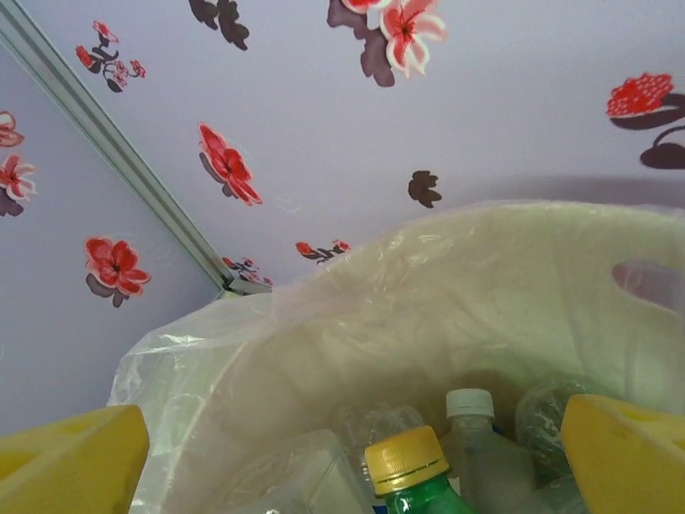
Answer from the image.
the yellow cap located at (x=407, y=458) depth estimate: 15.5 cm
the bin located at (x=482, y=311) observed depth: 25.8 cm
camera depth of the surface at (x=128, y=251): 65.4 cm
